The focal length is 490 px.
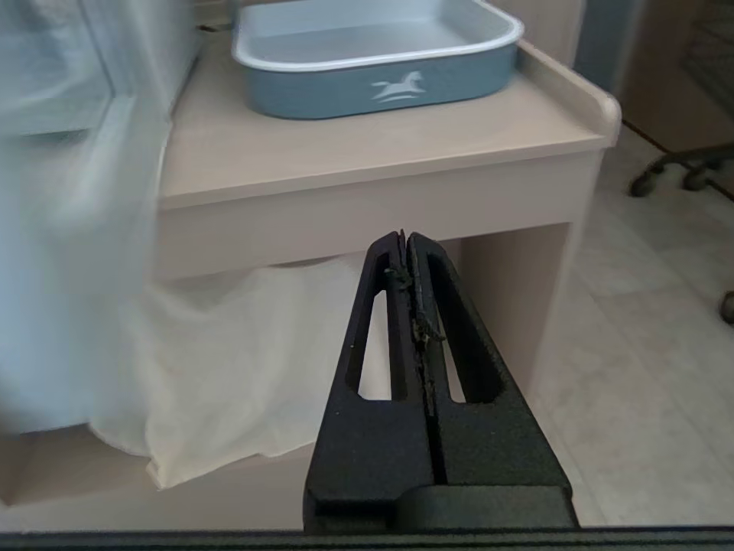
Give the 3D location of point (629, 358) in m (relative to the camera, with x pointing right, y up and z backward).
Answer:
(0.716, -0.226, -1.350)

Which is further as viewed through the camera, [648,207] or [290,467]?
[648,207]

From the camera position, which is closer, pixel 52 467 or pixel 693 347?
pixel 52 467

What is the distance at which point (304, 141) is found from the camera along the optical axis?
20.42 inches

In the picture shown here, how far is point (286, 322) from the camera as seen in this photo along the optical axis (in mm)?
696

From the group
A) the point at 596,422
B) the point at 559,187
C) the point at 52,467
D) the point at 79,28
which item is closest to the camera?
the point at 79,28

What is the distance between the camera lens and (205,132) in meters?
0.547

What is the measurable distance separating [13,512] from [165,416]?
277 millimetres

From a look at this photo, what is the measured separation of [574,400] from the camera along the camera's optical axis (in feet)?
4.155

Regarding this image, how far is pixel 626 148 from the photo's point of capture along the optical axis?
210.8 cm

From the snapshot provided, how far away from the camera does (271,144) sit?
20.32 inches

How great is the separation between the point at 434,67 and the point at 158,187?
31.6 cm

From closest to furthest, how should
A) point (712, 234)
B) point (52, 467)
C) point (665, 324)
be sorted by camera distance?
point (52, 467), point (665, 324), point (712, 234)

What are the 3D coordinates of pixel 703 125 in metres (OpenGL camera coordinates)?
(1.310, 0.583, -1.928)

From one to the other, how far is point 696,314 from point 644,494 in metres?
0.626

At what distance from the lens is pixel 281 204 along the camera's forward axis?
48.2 cm

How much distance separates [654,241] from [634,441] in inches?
31.46

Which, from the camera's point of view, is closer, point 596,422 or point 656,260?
point 596,422

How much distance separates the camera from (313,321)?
702 millimetres

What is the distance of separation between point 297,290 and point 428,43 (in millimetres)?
413

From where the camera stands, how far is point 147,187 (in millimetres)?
444

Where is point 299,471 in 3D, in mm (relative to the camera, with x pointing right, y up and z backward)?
(-110, -317, -799)

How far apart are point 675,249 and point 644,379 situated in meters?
0.594
